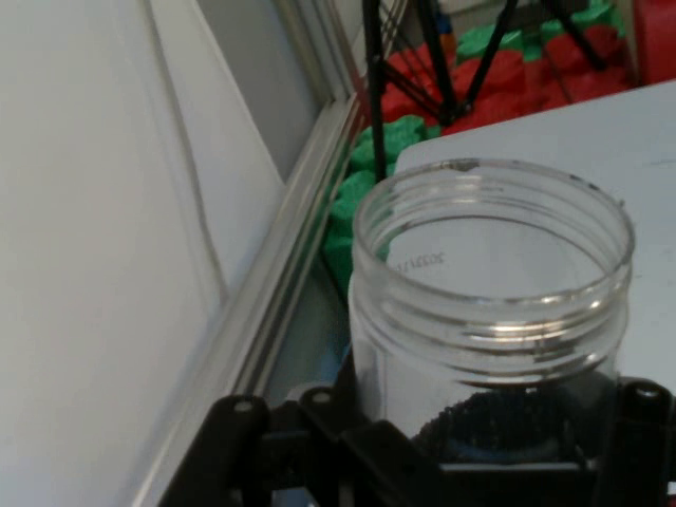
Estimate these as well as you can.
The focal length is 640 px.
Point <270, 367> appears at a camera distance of 69.8 cm.
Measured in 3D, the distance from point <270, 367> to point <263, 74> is 48.1 cm.
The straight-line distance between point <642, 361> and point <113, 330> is 46.4 cm.
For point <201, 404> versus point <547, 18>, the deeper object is point <547, 18>.
